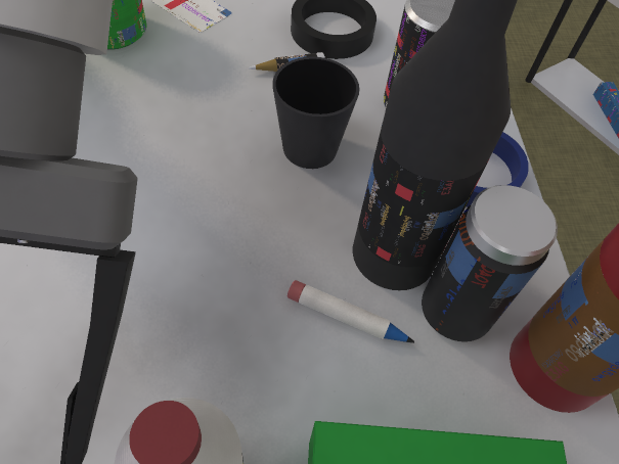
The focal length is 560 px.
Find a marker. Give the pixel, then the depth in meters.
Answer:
(346, 312), 0.454 meters

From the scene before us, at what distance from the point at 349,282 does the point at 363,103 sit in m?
0.224

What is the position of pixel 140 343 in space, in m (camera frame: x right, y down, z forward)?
(-0.133, 0.088, 0.445)

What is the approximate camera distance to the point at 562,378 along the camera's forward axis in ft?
1.306

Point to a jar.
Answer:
[488,261]

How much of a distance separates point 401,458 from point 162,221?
0.290 meters

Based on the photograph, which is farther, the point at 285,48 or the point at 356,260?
the point at 285,48

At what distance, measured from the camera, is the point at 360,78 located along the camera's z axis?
25.04 inches

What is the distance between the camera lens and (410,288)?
488 mm

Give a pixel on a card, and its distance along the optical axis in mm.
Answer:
(191,8), 684 mm

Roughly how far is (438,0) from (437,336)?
0.306 m

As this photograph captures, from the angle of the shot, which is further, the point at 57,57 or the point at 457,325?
the point at 457,325

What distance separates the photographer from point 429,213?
1.285 feet

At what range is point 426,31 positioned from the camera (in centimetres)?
50.4

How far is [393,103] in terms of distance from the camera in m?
0.348

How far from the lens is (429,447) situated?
0.357 m

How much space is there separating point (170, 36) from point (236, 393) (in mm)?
429

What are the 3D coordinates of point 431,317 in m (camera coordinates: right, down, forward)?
(0.099, 0.069, 0.456)

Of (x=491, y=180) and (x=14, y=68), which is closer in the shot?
(x=14, y=68)

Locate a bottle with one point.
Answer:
[180,444]

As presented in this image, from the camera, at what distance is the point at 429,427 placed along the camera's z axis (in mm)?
423
